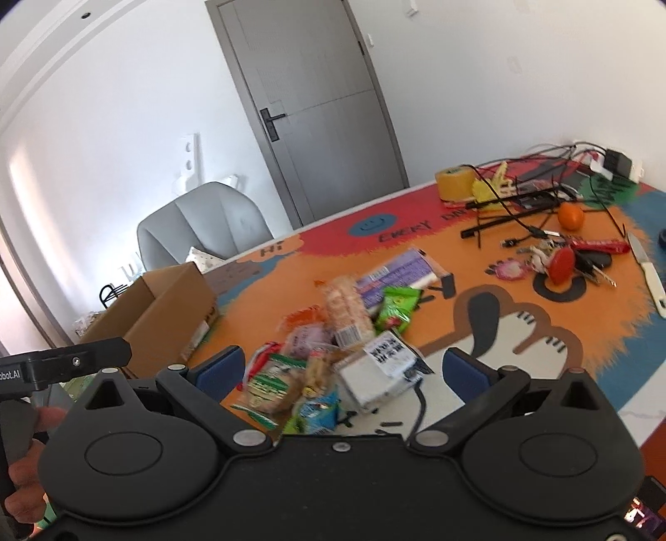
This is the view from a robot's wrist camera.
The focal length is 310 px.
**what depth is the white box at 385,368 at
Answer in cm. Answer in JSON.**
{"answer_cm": 25}

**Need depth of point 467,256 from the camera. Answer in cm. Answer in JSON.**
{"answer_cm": 40}

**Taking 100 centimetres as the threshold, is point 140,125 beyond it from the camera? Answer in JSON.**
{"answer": true}

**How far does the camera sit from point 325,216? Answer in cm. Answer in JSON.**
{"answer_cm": 217}

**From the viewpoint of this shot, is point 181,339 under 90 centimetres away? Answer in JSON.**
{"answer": true}

